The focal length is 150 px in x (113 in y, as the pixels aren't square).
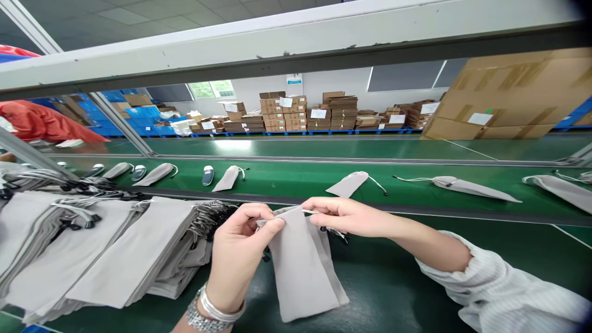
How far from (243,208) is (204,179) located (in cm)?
50.6

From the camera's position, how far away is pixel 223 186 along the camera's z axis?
558mm

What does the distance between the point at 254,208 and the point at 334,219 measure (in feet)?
0.365

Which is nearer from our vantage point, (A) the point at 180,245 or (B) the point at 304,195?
(A) the point at 180,245

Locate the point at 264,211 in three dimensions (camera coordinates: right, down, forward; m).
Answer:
(-0.038, 0.078, 0.196)

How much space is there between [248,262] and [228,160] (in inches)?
30.13

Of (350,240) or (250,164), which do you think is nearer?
(350,240)

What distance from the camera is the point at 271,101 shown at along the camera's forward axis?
118.30 inches

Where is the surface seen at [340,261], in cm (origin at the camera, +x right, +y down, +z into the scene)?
(10.6, 27.6, 32.4)

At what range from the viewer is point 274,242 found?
205 millimetres

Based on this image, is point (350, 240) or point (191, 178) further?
point (191, 178)

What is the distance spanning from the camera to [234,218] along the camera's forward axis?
7.39 inches

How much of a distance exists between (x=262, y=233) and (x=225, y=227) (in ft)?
0.156

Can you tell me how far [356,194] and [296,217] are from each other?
356 mm

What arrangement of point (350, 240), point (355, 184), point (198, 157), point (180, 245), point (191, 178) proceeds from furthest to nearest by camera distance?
point (198, 157), point (191, 178), point (355, 184), point (350, 240), point (180, 245)

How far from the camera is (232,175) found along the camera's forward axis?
0.610 m

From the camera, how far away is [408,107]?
3.480m

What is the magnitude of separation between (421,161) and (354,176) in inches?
15.47

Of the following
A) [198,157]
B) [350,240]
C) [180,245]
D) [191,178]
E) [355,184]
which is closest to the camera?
[180,245]

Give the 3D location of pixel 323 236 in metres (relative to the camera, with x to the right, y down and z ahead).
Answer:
(0.067, 0.198, 0.316)

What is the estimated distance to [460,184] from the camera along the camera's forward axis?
0.470 metres

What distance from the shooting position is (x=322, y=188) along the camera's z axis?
54.2 centimetres

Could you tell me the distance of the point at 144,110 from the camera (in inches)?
153.25
